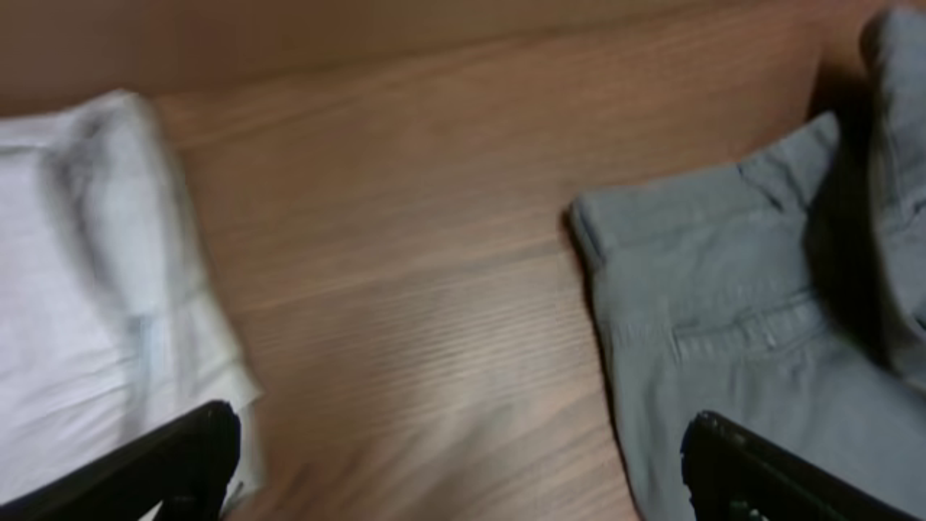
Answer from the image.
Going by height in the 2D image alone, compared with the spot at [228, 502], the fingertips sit higher.
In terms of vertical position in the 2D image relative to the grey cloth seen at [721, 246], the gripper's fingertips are further down.
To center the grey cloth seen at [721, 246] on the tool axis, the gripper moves 17.2 centimetres right and 5.6 centimetres down.
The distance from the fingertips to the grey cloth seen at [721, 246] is 28.1 centimetres.
